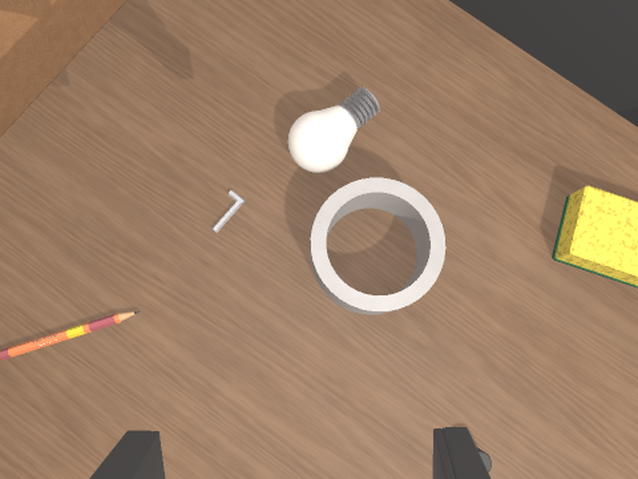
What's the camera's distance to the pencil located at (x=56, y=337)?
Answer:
About 39.5cm.
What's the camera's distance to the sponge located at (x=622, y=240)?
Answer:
About 39.0cm.
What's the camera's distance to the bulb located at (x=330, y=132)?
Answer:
About 38.8cm.
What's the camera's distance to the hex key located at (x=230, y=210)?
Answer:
About 41.8cm.
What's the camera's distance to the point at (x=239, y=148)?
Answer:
About 43.3cm.
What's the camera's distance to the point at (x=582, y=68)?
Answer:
About 80.5cm.
